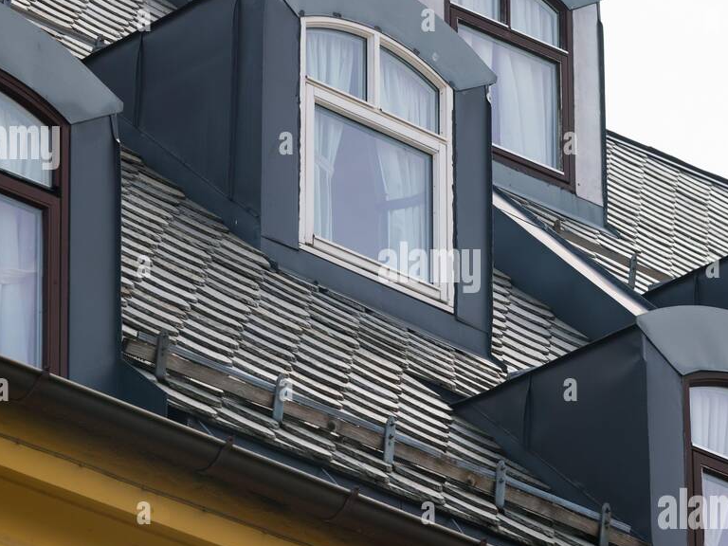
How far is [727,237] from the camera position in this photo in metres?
19.1

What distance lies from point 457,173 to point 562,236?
239 cm

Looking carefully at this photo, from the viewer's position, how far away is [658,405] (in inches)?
517

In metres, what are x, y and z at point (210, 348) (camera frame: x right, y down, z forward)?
(-0.68, 0.34, 12.07)

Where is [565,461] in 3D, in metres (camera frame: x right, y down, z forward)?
(0.99, 0.92, 13.30)

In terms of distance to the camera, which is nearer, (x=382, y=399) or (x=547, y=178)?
(x=382, y=399)

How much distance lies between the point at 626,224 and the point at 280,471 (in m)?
7.59

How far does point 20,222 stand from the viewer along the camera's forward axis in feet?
37.2

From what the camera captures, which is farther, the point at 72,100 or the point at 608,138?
the point at 608,138

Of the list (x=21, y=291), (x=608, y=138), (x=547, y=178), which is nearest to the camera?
(x=21, y=291)

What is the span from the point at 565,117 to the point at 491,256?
2.99 metres

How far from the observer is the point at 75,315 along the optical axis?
36.8ft

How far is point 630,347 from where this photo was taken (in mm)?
13211

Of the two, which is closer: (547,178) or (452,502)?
(452,502)

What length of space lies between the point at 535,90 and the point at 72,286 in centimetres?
662

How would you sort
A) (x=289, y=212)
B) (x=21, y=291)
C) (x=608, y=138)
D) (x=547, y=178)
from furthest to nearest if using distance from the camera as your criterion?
(x=608, y=138) > (x=547, y=178) > (x=289, y=212) > (x=21, y=291)

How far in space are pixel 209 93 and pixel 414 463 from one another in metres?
2.92

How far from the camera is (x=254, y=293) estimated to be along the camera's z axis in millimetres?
13149

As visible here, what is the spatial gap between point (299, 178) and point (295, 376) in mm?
1744

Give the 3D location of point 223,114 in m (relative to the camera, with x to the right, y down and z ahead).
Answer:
(-0.73, -0.82, 14.05)

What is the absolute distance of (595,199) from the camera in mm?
17493

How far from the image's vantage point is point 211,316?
1252cm

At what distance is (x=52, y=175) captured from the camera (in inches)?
454
